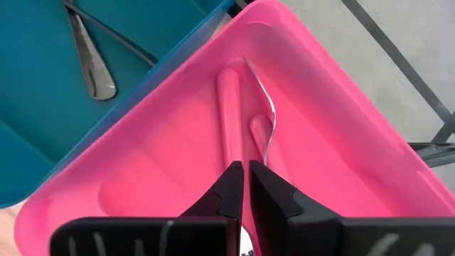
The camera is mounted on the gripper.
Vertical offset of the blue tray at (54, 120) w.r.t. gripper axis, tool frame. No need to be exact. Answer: Up by 2 millimetres
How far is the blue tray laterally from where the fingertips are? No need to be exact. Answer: Left by 139 millimetres
